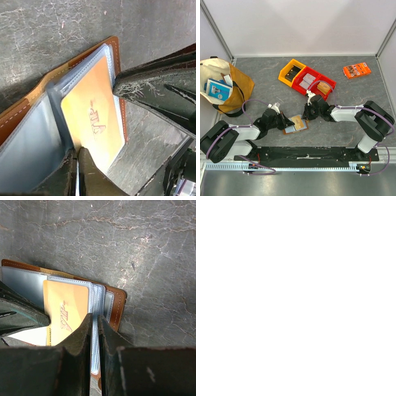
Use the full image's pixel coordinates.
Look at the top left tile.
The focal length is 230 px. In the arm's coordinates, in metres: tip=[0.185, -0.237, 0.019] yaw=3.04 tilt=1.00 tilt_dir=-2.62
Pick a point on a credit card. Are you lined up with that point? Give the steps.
Credit card: at (92, 115)
Going straight down, the gripper lands at: (61, 148)
Offset right in the image ≈ 0.015 m
Offset up in the image ≈ 0.024 m
Image right, in the arm's axes = (cos(yaw), sin(yaw)) = (cos(3.04), sin(3.04)) = (-0.995, 0.101)
Image up, in the arm's axes = (-sin(yaw), cos(yaw)) = (-0.101, -0.995)
Move = offset right × image right + offset up × image up = 0.015 × (-0.995, 0.101) + 0.024 × (-0.101, -0.995) = (-0.017, -0.022) m
Target = tip + move = (0.185, -0.237) + (-0.017, -0.022) = (0.168, -0.259) m
Distance to move = √((-0.017)² + (-0.022)²) = 0.028 m
Lined up (within 0.02 m)? 0.028 ≥ 0.02, so no
